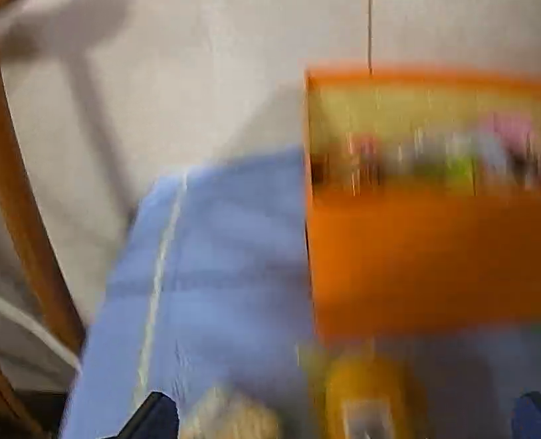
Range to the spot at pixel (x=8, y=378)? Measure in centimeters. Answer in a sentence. I'd estimate 80.5 cm.
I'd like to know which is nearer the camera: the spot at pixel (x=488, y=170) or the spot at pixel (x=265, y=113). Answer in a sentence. The spot at pixel (x=488, y=170) is nearer.
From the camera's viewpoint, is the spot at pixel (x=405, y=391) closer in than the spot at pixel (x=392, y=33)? yes
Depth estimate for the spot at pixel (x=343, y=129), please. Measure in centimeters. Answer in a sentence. The camera is 38.5 cm from the spot at pixel (x=343, y=129).
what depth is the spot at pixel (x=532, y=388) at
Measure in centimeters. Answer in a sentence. Its depth is about 20.3 cm.
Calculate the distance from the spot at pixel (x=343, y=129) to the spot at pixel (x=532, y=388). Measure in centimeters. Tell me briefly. About 28.1 cm apart.
